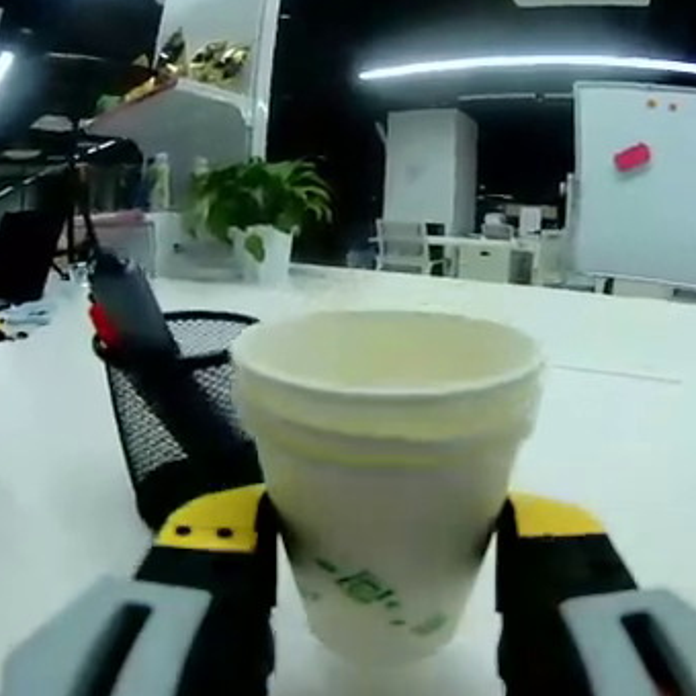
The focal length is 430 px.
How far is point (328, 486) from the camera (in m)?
0.070
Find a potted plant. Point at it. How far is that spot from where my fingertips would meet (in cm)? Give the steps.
Where the fingertips would meet: pixel (426, 463), depth ≈ 12.8 cm
Potted plant: pixel (252, 203), depth ≈ 91.0 cm
Ahead = object depth - fingertip depth = 91.0 - 12.8 = 78.2 cm
Right of the fingertips ≈ -31.7 cm
Down from the fingertips ≈ -24.1 cm
Distance = sqrt(ahead^2 + right^2 + down^2) = sqrt(78.2^2 + (-31.7)^2 + (-24.1)^2) = 87.8 cm
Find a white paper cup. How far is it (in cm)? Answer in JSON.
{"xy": [387, 418], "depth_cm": 6.5}
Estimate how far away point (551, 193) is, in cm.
561.6
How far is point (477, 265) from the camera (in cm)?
320.1
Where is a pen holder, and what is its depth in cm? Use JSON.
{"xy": [170, 471], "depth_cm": 16.3}
